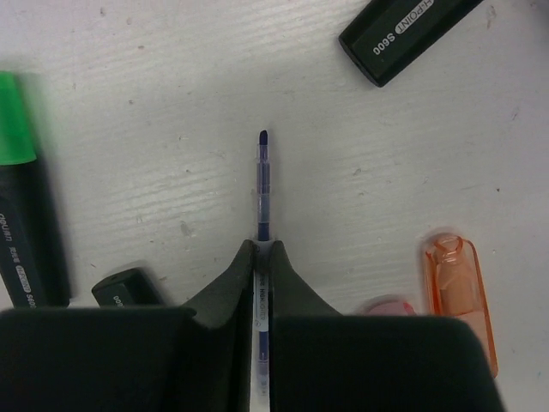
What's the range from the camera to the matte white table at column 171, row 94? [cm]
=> 13cm
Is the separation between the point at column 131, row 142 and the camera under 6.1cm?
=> no
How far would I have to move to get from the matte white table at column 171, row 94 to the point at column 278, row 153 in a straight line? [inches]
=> 2in
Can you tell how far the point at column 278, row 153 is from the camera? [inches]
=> 5in
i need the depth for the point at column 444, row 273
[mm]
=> 145mm
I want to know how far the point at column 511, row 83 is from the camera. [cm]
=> 13cm
